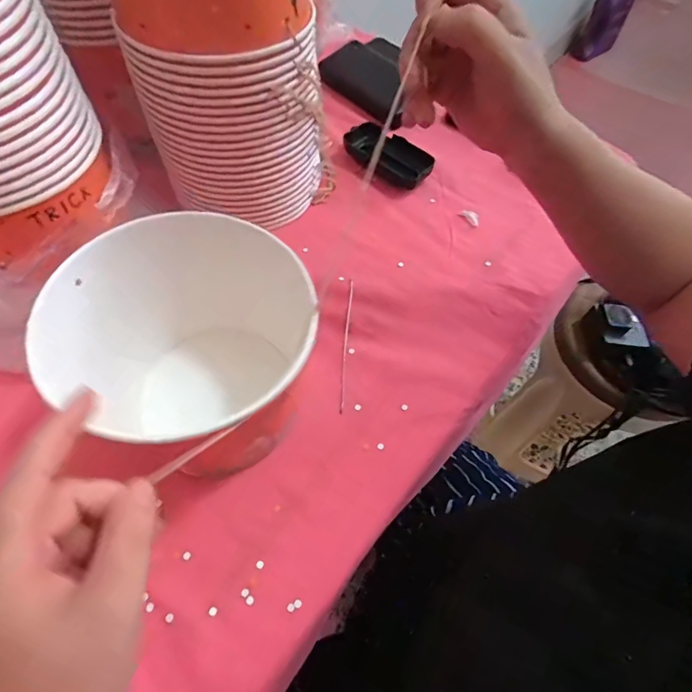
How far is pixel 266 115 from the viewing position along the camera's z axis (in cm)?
38.9

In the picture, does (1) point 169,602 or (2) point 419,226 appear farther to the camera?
(2) point 419,226

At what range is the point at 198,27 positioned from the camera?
0.328m

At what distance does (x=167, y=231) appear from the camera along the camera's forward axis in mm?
336

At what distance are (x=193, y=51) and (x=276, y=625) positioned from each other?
16.57 inches

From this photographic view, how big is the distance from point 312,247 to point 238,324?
0.131 m

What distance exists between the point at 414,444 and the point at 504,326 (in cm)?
14.9

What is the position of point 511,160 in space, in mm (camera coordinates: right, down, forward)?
(122, -137, 335)

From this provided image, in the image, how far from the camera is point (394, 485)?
0.372 meters

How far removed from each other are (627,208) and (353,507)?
31.2 cm

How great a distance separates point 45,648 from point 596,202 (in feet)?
1.346

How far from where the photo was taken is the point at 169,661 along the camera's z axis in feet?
0.976

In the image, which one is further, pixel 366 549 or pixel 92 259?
pixel 366 549

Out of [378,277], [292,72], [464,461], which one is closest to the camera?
[292,72]

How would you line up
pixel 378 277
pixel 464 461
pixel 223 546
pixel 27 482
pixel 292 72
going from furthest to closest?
1. pixel 464 461
2. pixel 378 277
3. pixel 292 72
4. pixel 223 546
5. pixel 27 482

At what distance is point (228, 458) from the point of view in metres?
0.355

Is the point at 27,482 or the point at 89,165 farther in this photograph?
the point at 89,165

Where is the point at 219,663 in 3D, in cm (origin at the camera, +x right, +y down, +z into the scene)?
(-8.4, 21.0, 30.1)

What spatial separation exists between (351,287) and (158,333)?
187mm

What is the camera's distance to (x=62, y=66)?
321mm

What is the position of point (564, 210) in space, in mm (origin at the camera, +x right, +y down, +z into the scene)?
(172, -107, 357)

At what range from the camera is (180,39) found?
33.5 cm

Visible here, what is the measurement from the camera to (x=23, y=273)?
0.356 m
